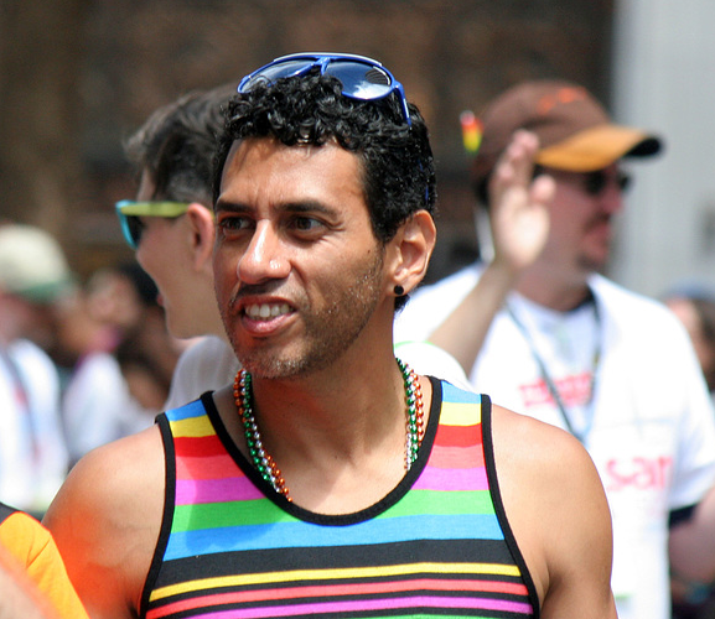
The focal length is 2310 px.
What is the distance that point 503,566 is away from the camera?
3669 mm

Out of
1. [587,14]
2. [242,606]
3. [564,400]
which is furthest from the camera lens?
[587,14]

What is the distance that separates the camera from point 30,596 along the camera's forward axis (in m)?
2.37

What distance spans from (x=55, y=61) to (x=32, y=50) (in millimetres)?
186

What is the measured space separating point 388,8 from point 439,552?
21.4m

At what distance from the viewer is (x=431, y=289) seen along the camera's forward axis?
702cm

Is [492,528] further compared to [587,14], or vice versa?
[587,14]

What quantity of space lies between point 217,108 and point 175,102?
0.93 feet

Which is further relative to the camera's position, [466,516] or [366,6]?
[366,6]

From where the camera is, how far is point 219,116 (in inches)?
199

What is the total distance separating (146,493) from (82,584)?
177 mm

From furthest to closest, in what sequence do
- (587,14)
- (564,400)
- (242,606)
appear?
(587,14), (564,400), (242,606)

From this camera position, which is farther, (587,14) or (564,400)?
(587,14)

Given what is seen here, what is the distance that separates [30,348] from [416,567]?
9.88 m

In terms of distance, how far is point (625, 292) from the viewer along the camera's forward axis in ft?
23.0

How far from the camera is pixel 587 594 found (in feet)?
12.5

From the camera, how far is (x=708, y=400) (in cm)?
669

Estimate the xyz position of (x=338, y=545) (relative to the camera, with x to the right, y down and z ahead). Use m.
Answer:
(-0.03, 0.37, 3.64)

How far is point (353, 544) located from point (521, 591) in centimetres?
28

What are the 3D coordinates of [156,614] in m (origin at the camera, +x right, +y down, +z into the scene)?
(-0.31, 0.47, 3.57)

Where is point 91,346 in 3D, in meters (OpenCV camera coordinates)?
(-2.00, 0.27, 17.36)

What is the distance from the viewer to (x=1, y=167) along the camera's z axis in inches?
701

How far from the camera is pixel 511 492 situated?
3808 millimetres
